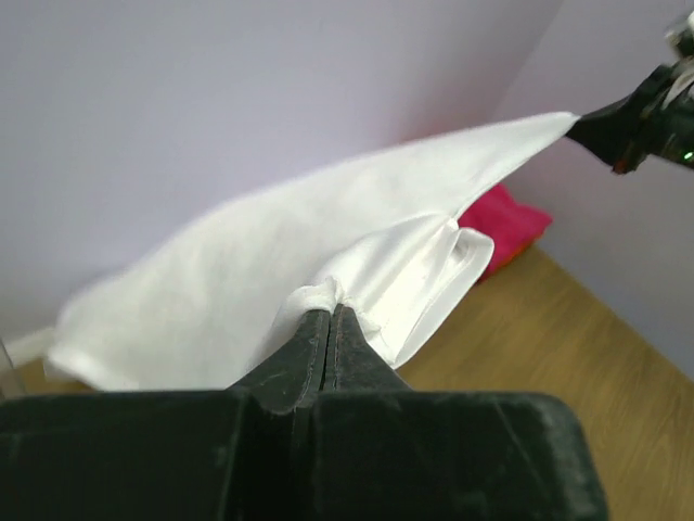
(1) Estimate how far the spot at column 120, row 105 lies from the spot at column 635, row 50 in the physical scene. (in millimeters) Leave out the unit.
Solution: 761
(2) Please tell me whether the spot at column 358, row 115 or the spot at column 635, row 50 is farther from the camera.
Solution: spot at column 635, row 50
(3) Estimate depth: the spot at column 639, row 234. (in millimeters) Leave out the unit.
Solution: 763
